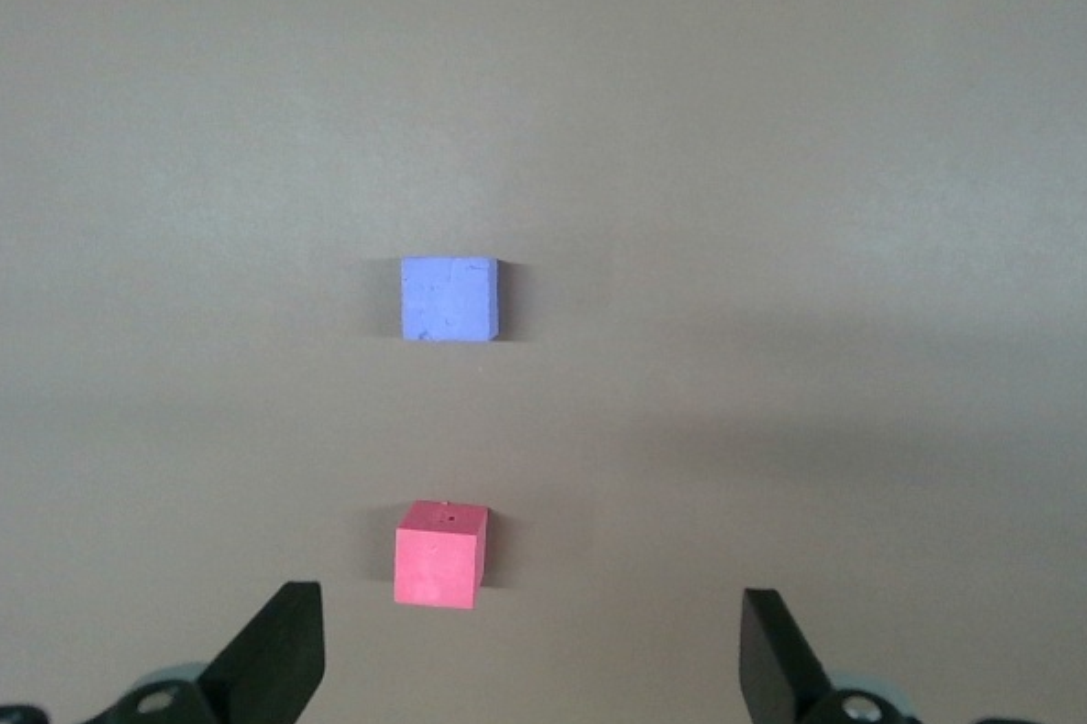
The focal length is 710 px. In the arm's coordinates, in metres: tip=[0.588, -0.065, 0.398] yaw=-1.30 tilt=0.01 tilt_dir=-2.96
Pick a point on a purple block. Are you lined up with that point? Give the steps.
Purple block: at (450, 299)
Going straight down, the gripper lands at: (566, 387)
Offset right in the image ~ -0.080 m
Offset up in the image ~ 0.072 m
Image right, in the arm's axes = (cos(yaw), sin(yaw)) = (cos(-1.30), sin(-1.30)) = (0.267, -0.964)
Image up, in the arm's axes = (-sin(yaw), cos(yaw)) = (0.964, 0.267)
Move = offset right * image right + offset up * image up = -0.080 * (0.267, -0.964) + 0.072 * (0.964, 0.267) = (0.048, 0.096) m
Target = tip + move = (0.588, -0.065) + (0.048, 0.096) = (0.636, 0.031) m
Distance to move = sqrt(0.048**2 + 0.096**2) = 0.107 m
Lined up (within 0.02 m)? 0.107 >= 0.02, so no
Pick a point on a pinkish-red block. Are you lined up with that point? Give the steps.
Pinkish-red block: at (439, 556)
Going straight down, the gripper lands at: (566, 387)
Offset right in the image ~ -0.096 m
Offset up in the image ~ -0.118 m
Image right, in the arm's axes = (cos(yaw), sin(yaw)) = (cos(-1.30), sin(-1.30)) = (0.267, -0.964)
Image up, in the arm's axes = (-sin(yaw), cos(yaw)) = (0.964, 0.267)
Move = offset right * image right + offset up * image up = -0.096 * (0.267, -0.964) + (-0.118) * (0.964, 0.267) = (-0.139, 0.061) m
Target = tip + move = (0.588, -0.065) + (-0.139, 0.061) = (0.449, -0.004) m
Distance to move = sqrt((-0.139)**2 + 0.061**2) = 0.152 m
Lined up (within 0.02 m)? 0.152 >= 0.02, so no
